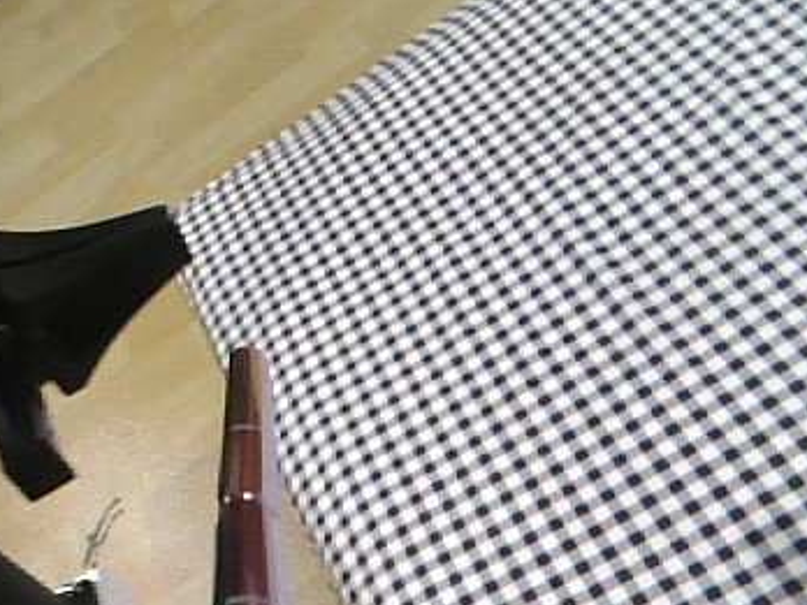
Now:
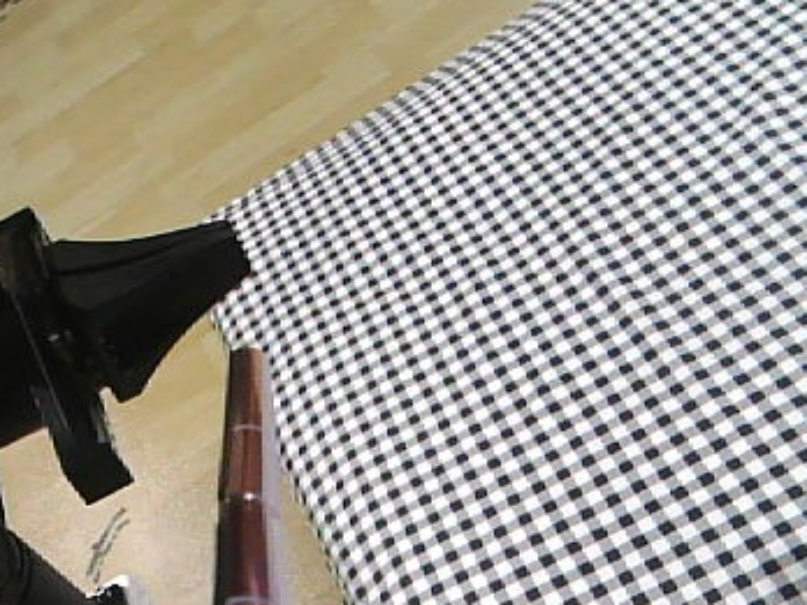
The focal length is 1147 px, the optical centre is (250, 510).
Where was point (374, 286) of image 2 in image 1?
[350, 262]
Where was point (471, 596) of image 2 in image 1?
[455, 578]
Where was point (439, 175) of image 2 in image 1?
[412, 146]
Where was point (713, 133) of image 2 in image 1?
[686, 92]
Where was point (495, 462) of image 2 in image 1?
[474, 436]
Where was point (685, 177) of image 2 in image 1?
[659, 138]
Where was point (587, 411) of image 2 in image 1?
[565, 381]
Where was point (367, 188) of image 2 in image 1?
[341, 163]
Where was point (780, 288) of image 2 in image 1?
[757, 248]
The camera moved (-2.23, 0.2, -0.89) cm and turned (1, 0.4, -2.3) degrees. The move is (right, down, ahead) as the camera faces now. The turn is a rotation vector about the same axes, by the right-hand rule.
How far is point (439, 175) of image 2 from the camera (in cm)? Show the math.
Same point in image 1: (412, 146)
Lens distortion: small
Corrected for the turn = (412, 146) rotated by (-1, -0.4, 2.3) degrees = (417, 175)
Disparity in x = 417 - 439 = -22 px
Pixels from centre = 417 - 250 = 167 px
Depth = (focal length * move right - pixels from centre * move ahead) / disparity = (1147 * (-2.23) - 167 * (-0.89)) / (-22) = (-2557.81 - (-148.63)) / (-22) = -2409.18 / (-22) = 109.5 cm
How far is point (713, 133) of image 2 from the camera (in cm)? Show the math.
Same point in image 1: (686, 92)
Lens distortion: small
Corrected for the turn = (686, 92) rotated by (-1, -0.4, 2.3) degrees = (690, 133)
Disparity in x = 690 - 713 = -23 px
Pixels from centre = 690 - 250 = 440 px
Depth = (focal length * move right - pixels from centre * move ahead) / disparity = (1147 * (-2.23) - 440 * (-0.89)) / (-23) = (-2557.81 - (-391.6)) / (-23) = -2166.21 / (-23) = 94.2 cm
